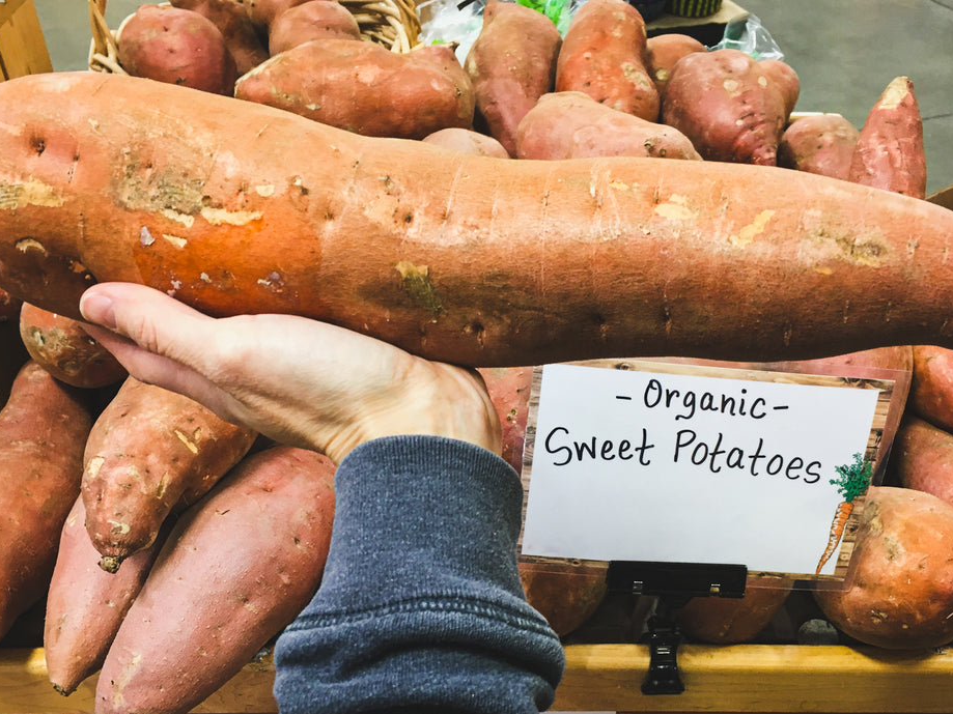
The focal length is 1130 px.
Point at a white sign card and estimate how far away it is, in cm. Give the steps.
Position in the image: (700, 467)
Opposite edges: (525, 467), (871, 464)
Size in the image = √((871 - 525)² + (467 - 464)²) = 346 px
Real size ≈ 15.5 cm
Distance = focal length · real size / size in the image = 1130 · 15.5 / 346 = 50.6 cm
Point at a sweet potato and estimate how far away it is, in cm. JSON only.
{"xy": [219, 590], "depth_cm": 51.4}
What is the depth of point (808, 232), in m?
0.464
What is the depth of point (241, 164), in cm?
47.1
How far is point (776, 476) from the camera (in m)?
0.509
